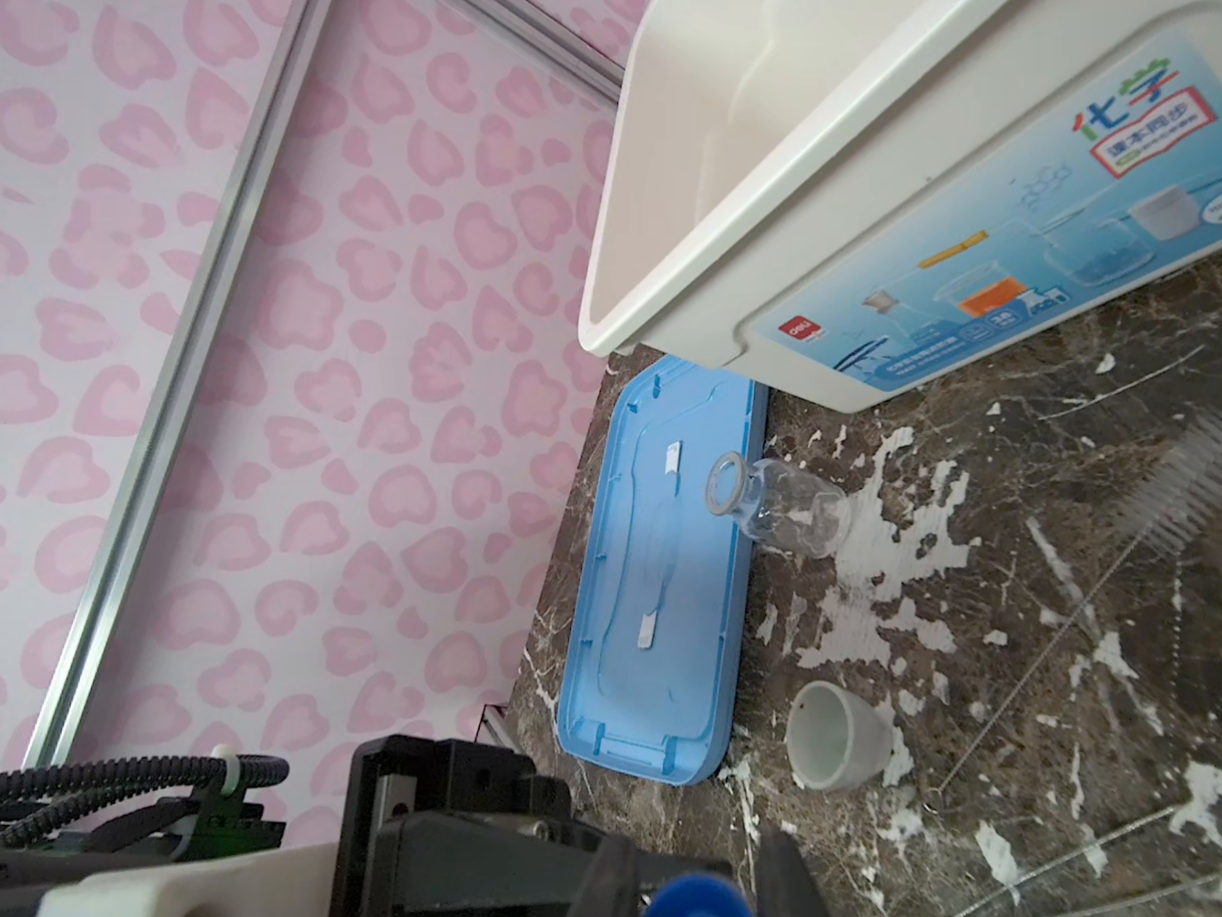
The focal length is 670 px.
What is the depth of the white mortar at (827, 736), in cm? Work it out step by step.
True size ≈ 5.0 cm
Opposite edges: (786, 731), (892, 745)
Size in the image = √((892 − 786)² + (745 − 731)²) = 107 px
Depth = focal length × true size / size in the image = 670 × 5.0 / 107 = 31.3 cm
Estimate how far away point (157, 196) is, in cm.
64.5
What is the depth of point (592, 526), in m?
0.675
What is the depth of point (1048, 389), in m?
0.309
